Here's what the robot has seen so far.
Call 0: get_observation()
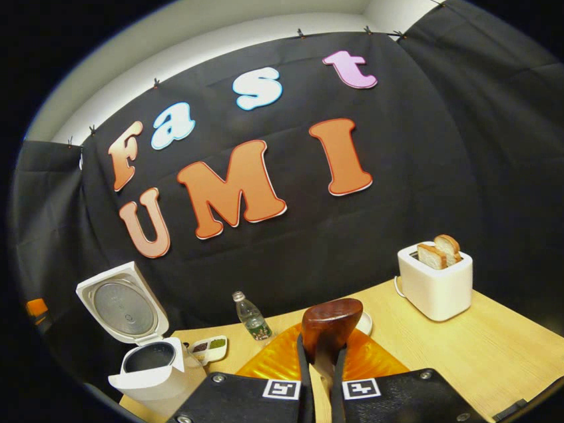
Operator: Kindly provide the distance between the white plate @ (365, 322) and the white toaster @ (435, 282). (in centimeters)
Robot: 22.7
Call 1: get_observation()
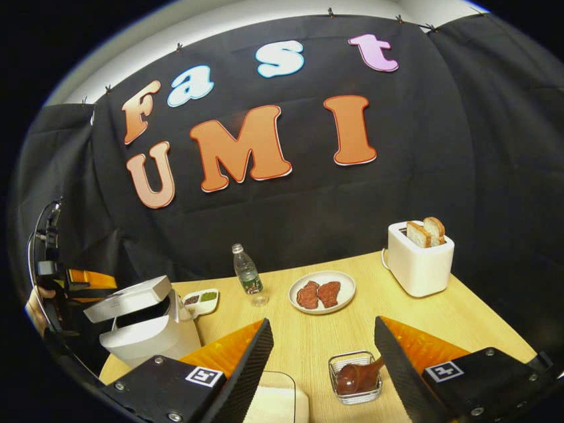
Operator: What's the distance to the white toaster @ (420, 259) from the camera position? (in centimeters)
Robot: 37.5
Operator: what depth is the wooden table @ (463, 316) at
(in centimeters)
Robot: 27.5
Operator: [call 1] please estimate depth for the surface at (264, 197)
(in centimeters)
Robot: 76.4
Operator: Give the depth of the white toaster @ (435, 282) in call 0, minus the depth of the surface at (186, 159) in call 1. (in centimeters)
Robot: -45.8
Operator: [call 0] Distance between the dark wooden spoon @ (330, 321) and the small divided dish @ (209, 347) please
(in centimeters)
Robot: 70.1
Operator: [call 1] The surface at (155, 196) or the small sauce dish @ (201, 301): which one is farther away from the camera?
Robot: surface at (155, 196)
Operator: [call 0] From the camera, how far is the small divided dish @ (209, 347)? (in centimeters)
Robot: 54.5
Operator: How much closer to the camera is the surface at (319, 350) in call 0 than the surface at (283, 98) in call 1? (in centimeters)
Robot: 57.7
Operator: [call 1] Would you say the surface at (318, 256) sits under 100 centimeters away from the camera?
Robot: Yes.
